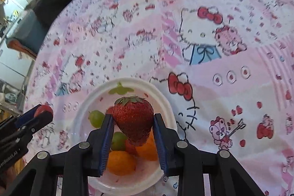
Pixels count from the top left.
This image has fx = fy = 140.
- In the real world, how wide is the strawberry at pixel x=133, y=120 (millimeters)?
- My estimate is 33 mm.
- the depth at the strawberry at pixel x=133, y=120 (millimeters)?
- It's 111 mm away.
